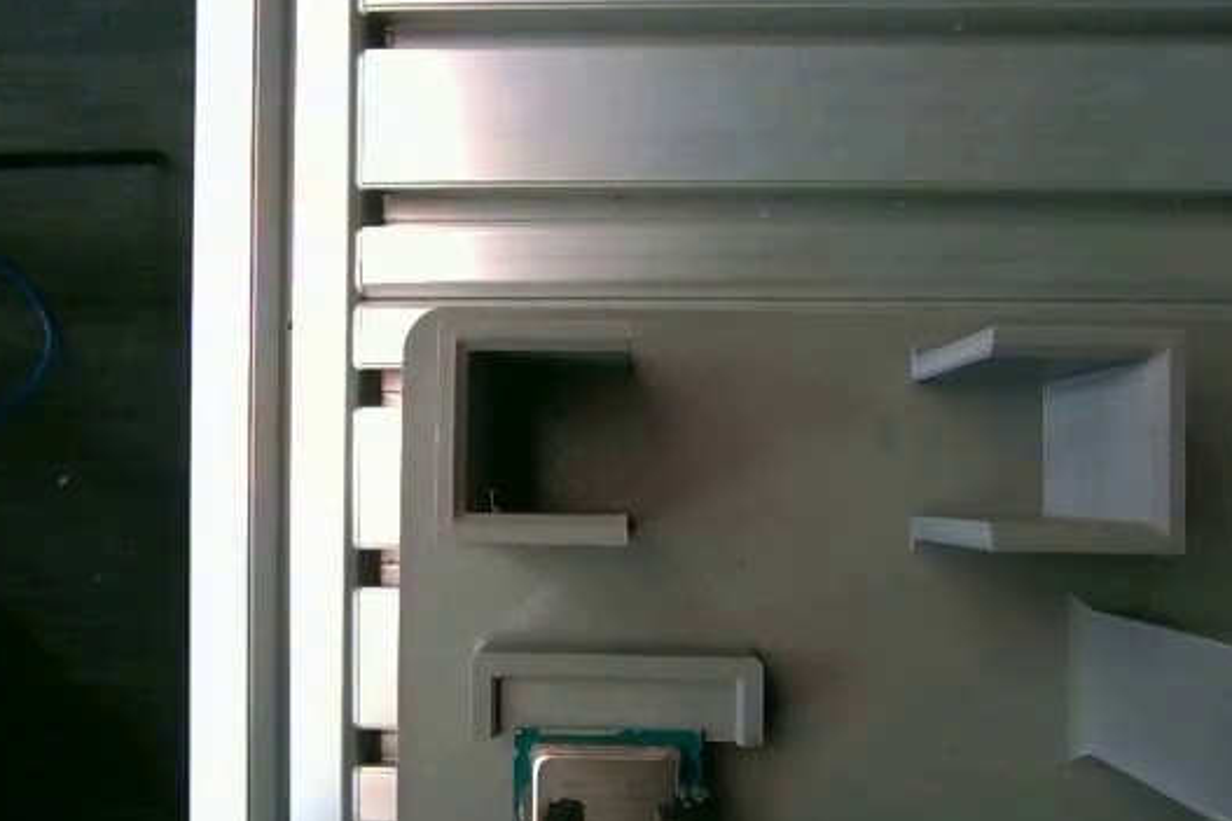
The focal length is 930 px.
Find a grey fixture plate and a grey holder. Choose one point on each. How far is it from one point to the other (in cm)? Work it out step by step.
Grey fixture plate: pixel (772, 447), depth ≈ 19.6 cm
Grey holder: pixel (1111, 380), depth ≈ 16.7 cm
Difference in the image plane ≈ 5.7 cm
Depth difference = 19.6 − 16.7 = 2.9 cm
Total distance = √(difference in the image plane² + depth difference²) = √(5.7² + 2.9²) = 6.4 cm
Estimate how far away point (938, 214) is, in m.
0.20
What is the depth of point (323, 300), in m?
0.21
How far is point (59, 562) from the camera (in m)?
1.08
